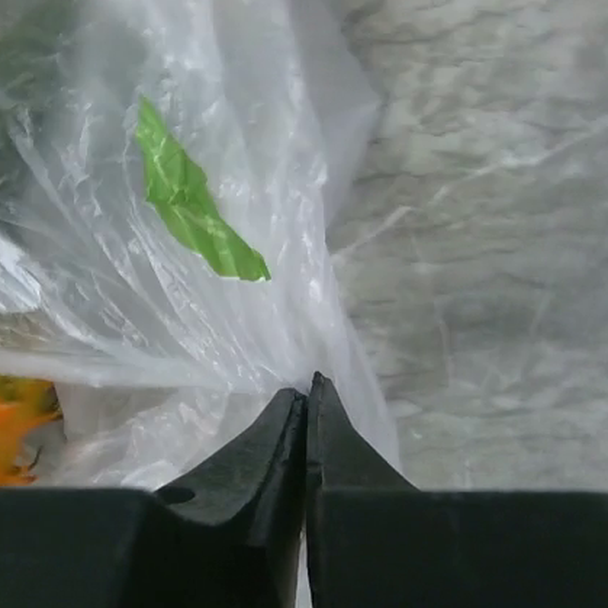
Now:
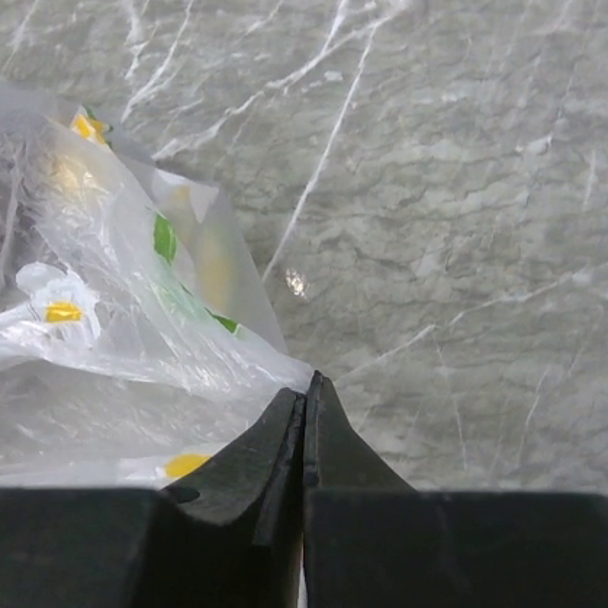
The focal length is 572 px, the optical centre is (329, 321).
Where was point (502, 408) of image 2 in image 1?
[501, 312]
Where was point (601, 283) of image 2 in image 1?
out of view
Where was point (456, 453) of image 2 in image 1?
[440, 368]
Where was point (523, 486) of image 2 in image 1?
[523, 402]
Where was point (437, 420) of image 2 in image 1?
[416, 330]
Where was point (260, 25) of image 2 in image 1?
out of view
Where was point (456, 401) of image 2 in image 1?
[439, 305]
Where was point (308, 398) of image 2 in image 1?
on the gripper
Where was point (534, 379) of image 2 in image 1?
[545, 273]
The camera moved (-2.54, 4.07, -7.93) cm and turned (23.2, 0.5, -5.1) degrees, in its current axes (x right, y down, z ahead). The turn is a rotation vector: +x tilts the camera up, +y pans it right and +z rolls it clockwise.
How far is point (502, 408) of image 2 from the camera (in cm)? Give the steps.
In image 1: (501, 312)
Lens distortion: small
Corrected for the turn = (501, 312) rotated by (-23.2, -0.5, 5.1) degrees = (499, 572)
Shift in y = 572 - 408 = 164 px
Pixels from centre = 572 - 321 = 251 px
Depth = (focal length * move down - pixels from centre * move ahead) / shift = (572 * 4.07 - 251 * (-7.93)) / 164 = (2328.04 - (-1990.43)) / 164 = 4318.47 / 164 = 26.3 cm
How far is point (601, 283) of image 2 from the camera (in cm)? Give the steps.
In image 1: out of view, so can't triangulate
Depth: about 26.2 cm
